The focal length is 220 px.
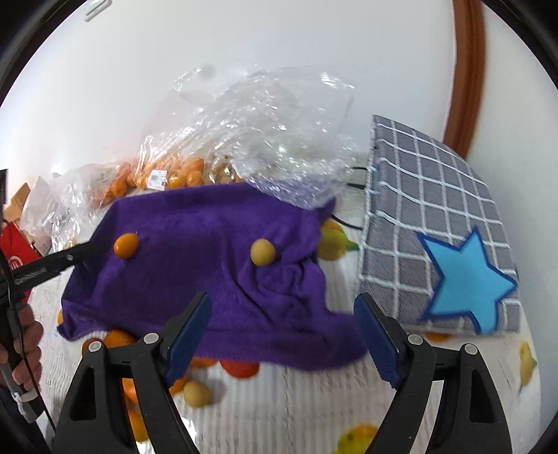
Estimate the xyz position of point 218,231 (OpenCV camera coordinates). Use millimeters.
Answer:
(-84, -8, 269)

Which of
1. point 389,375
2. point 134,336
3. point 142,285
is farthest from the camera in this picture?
point 142,285

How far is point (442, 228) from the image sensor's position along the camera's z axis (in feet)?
0.733

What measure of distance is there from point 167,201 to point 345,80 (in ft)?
1.296

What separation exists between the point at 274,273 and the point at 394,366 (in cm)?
16.9

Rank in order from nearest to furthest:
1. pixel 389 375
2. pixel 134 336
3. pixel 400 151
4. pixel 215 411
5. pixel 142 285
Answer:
1. pixel 389 375
2. pixel 215 411
3. pixel 134 336
4. pixel 142 285
5. pixel 400 151

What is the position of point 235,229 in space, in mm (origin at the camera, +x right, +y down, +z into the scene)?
(-61, -10, 271)

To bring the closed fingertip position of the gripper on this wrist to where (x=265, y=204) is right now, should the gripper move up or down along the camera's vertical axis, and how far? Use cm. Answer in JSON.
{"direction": "up", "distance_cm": 8.1}

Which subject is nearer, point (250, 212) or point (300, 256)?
point (300, 256)

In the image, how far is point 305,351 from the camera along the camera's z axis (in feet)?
0.482

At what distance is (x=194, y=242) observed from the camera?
0.860ft

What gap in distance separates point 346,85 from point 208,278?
0.260 m

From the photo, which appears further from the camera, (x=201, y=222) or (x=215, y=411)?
(x=201, y=222)

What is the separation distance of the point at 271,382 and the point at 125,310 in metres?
0.186

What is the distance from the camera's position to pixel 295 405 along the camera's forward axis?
0.457ft

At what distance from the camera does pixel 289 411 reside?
0.136m

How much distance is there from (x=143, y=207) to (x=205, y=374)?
0.271 m

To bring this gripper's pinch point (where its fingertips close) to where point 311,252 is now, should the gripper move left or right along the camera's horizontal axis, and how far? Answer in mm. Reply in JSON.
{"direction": "right", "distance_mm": 26}

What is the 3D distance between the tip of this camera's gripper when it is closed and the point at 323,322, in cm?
4.5

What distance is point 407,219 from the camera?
23.7 cm

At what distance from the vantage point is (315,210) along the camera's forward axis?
0.801 feet

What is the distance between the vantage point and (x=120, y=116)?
0.335m

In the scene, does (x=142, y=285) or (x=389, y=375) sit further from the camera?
(x=142, y=285)

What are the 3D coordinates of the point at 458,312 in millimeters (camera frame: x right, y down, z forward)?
(178, 76, 154)

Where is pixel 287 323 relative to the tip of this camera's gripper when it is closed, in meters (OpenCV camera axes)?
(0.003, 0.034, 0.040)

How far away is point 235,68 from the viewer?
0.308 metres

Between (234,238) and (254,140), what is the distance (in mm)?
152
